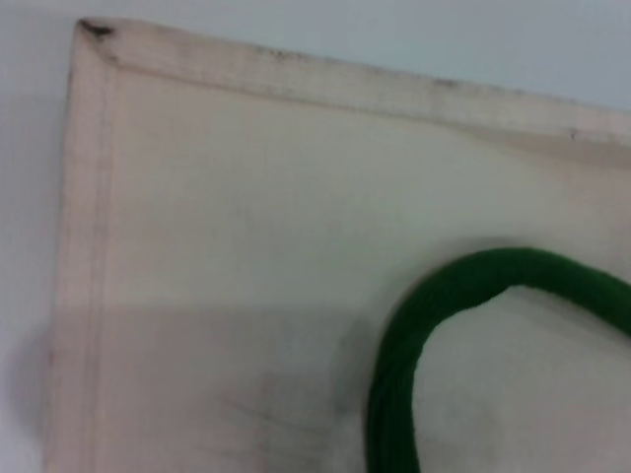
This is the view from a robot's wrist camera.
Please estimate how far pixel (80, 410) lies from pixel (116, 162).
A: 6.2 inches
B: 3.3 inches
B
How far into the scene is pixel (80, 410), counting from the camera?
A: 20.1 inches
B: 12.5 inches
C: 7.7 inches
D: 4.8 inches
C
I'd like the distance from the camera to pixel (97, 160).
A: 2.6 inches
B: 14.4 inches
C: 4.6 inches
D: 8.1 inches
D
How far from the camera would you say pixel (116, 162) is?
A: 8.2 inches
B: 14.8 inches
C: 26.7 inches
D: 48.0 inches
A
